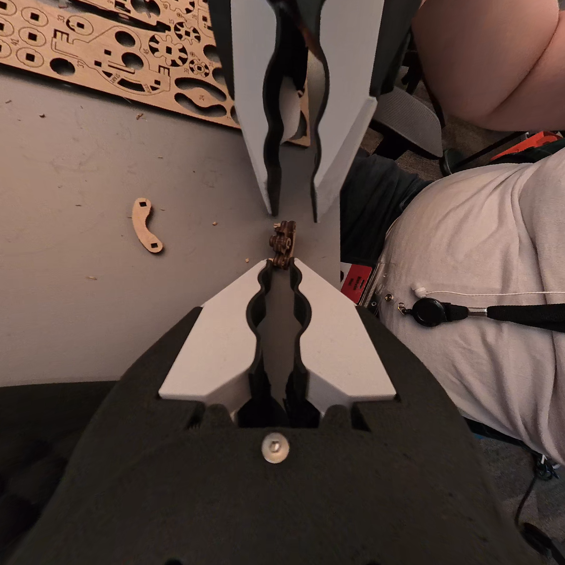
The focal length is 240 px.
Query: Please tell me the depth of the spot at (495, 90) as seen from the camera. Report lengths in centimeters. Return JSON.
Result: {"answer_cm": 25.3}
Query: Need depth of the spot at (326, 165) from the camera. Report lengths in centimeters. Return JSON.
Result: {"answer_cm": 12.2}
Query: how far away is the spot at (326, 165) from the spot at (20, 489)
Report lengths in centimeters. Return JSON.
Result: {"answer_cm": 18.2}
Query: From where this photo was taken, how far away is the spot at (436, 315) (centimeters)? Return JSON.
Result: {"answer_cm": 24.9}
